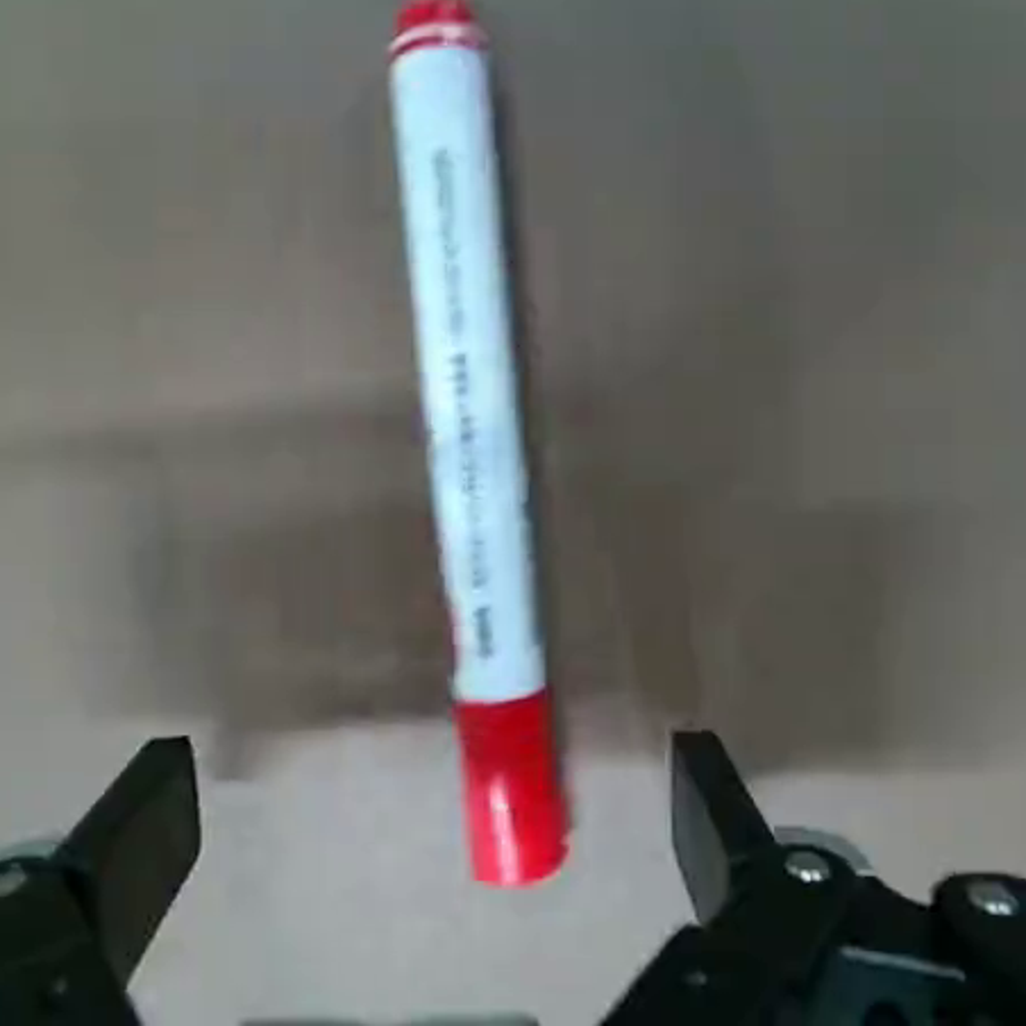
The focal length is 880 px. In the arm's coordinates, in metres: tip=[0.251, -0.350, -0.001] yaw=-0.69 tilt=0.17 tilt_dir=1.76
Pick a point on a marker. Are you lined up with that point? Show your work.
Marker: at (441, 48)
Where the gripper would land: (438, 792)
Gap right in the picture ≈ 0.005 m
Gap up in the picture ≈ 0.123 m
Picture right, in the arm's axes = (cos(yaw), sin(yaw)) = (cos(-0.69), sin(-0.69)) = (0.771, -0.637)
Picture up, in the arm's axes = (-sin(yaw), cos(yaw)) = (0.637, 0.771)
Move = gap right × picture right + gap up × picture up = 0.005 × (0.771, -0.637) + 0.123 × (0.637, 0.771) = (0.082, 0.092) m
New position = tip + move = (0.251, -0.350) + (0.082, 0.092) = (0.333, -0.258) m
Length of the move = √(0.082² + 0.092²) = 0.123 m
Lined up (within 0.02 m)? 0.123 ≥ 0.02, so no
